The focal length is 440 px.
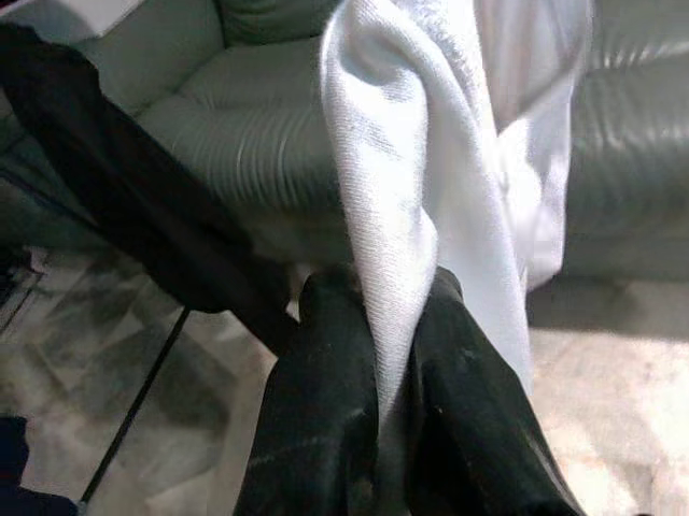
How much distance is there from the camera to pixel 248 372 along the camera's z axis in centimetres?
97.1

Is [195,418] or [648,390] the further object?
[195,418]

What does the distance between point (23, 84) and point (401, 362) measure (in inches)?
19.71

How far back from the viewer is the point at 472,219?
9.1 cm

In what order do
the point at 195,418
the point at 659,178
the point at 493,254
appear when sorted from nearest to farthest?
the point at 493,254, the point at 659,178, the point at 195,418

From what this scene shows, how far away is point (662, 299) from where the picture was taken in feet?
2.780

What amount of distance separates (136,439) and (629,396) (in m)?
0.991

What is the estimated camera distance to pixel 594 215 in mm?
621

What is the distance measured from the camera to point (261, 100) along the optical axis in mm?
885

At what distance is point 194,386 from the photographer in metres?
0.990

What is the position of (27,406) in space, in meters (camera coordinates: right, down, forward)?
(-0.810, 0.378, 1.093)

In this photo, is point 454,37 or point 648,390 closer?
point 454,37

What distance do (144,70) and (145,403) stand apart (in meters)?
0.743

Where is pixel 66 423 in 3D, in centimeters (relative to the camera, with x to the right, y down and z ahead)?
(-67.0, 39.4, 102.8)

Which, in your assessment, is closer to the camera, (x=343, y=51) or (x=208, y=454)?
(x=343, y=51)

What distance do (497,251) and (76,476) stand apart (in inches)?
44.63

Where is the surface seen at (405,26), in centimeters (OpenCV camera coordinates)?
(0.9, -3.5, 6.5)

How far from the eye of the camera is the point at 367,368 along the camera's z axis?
59 millimetres

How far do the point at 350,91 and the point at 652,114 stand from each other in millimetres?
627

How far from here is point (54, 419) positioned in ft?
3.420

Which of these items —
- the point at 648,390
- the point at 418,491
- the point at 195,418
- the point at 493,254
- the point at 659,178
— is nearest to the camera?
the point at 418,491

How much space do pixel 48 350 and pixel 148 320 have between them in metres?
0.306

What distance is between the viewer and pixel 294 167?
0.743 m
